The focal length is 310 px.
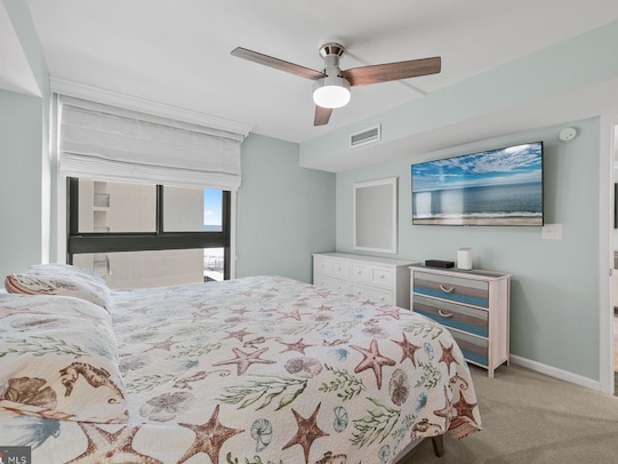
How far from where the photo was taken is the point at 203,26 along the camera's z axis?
6.16ft

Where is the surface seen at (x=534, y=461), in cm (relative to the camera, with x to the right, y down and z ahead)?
(121, 123, 164)

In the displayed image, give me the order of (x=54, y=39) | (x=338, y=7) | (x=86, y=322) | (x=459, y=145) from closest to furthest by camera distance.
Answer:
1. (x=86, y=322)
2. (x=338, y=7)
3. (x=54, y=39)
4. (x=459, y=145)

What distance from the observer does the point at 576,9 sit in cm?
163

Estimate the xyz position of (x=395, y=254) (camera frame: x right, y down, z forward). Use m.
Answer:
(1.10, 0.28, 3.86)

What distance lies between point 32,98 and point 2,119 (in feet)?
0.74

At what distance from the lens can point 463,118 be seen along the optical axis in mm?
2410

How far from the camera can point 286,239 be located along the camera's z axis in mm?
4200

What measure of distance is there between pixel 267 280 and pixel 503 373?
218 centimetres

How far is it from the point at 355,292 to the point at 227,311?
7.31 ft

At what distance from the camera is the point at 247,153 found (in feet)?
12.5

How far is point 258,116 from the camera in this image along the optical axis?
329 cm

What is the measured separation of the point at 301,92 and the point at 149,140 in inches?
63.0

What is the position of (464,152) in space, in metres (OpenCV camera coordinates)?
(1.60, -0.82, 3.12)

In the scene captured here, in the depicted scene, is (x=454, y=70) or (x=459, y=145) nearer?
(x=454, y=70)

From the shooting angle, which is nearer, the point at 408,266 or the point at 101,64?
the point at 101,64

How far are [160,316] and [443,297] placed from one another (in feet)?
7.83

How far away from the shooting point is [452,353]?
1.57 meters

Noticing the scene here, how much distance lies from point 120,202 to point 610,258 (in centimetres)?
435

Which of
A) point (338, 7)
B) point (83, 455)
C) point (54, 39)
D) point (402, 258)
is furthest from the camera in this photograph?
point (402, 258)

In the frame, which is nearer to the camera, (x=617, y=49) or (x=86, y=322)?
(x=86, y=322)

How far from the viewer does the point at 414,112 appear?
2.79 m

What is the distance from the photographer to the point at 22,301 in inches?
44.7
